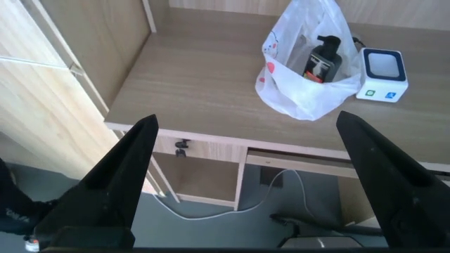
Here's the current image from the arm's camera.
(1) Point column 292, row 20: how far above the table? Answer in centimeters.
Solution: 9.8
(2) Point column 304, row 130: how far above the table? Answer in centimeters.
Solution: 0.0
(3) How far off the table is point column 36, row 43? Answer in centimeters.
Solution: 16.0
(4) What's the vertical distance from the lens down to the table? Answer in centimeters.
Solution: 41.3
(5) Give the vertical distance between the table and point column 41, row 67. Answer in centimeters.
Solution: 10.0
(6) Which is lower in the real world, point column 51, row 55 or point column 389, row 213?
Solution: point column 51, row 55
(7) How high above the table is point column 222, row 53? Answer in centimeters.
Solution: 0.0
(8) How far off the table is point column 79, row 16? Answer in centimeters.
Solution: 16.7
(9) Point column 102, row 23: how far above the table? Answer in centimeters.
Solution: 12.4
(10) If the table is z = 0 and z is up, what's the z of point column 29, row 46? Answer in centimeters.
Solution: 14.9
